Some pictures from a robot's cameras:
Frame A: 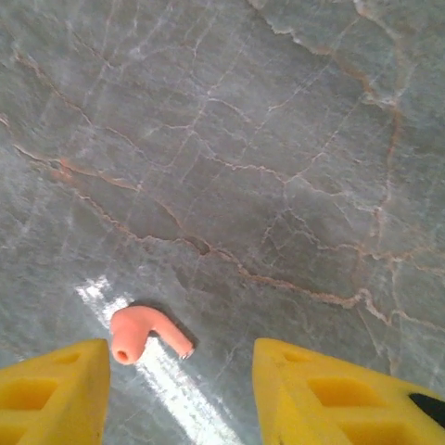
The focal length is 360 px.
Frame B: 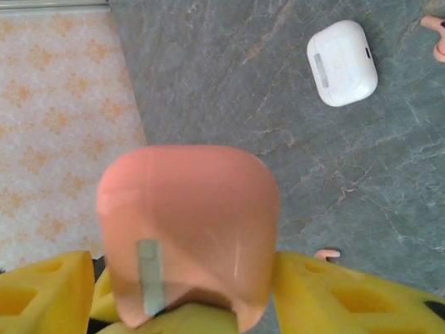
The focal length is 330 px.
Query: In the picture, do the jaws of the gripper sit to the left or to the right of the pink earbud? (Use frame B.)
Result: left
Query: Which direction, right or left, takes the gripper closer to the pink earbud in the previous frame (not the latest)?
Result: left
